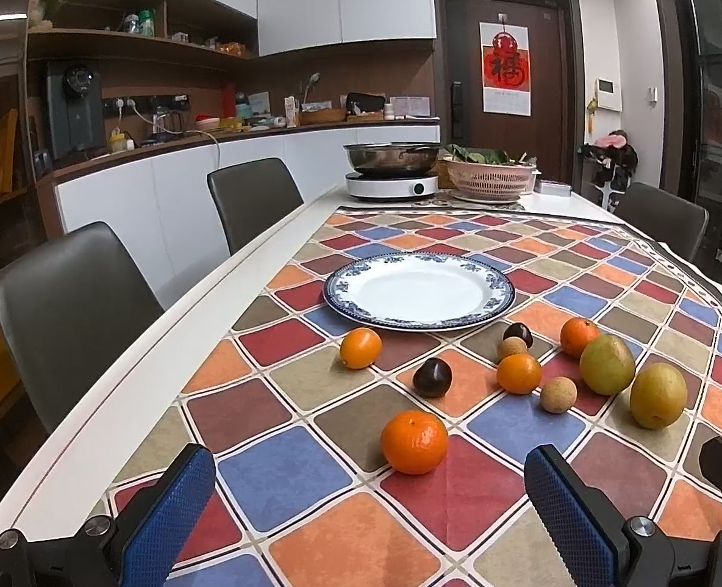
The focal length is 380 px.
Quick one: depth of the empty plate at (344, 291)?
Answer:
About 42.6 centimetres
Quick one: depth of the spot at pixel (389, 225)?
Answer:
About 72.2 centimetres
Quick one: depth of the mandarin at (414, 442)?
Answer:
About 19.3 centimetres
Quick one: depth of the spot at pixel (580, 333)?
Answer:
About 28.7 centimetres
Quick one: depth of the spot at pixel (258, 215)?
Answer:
About 100.2 centimetres
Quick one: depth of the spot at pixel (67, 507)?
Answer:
About 17.1 centimetres
